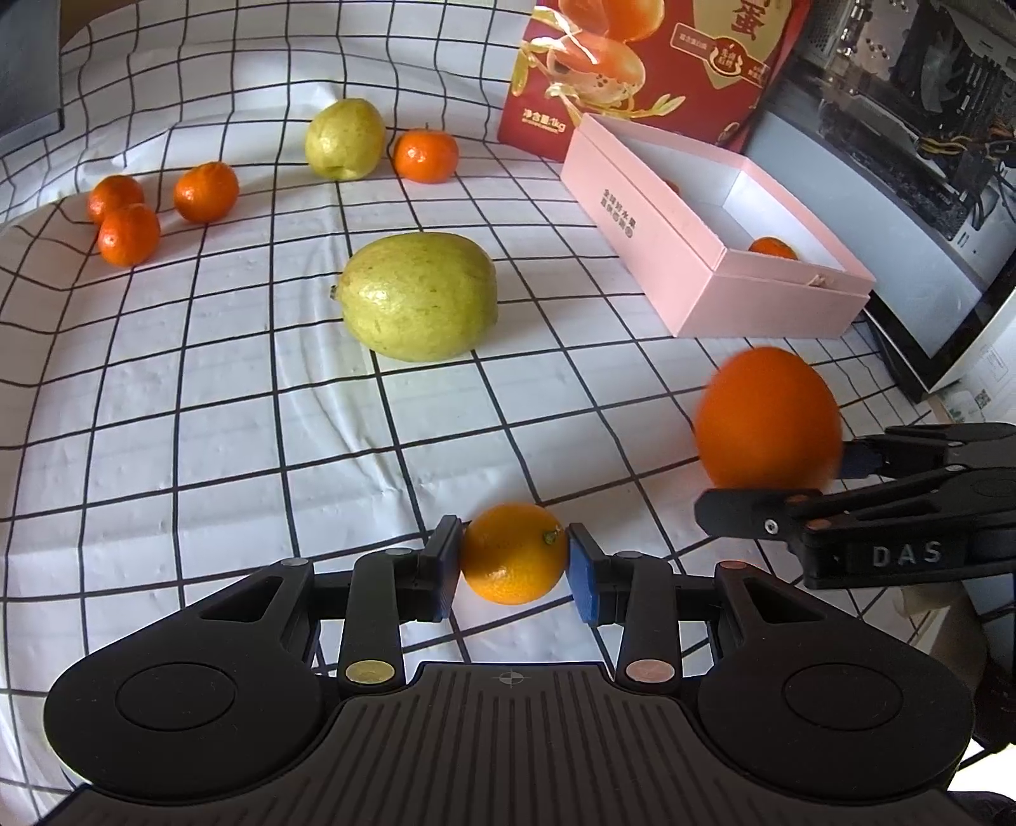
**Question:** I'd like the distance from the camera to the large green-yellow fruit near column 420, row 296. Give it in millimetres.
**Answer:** ~178 mm.

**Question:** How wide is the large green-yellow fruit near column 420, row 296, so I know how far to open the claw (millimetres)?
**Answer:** ~66 mm.

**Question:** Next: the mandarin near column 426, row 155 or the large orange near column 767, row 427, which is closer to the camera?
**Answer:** The large orange.

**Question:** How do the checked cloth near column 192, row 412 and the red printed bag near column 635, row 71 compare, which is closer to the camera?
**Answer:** The checked cloth.

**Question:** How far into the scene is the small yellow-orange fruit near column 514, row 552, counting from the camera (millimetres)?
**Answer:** ~131 mm.

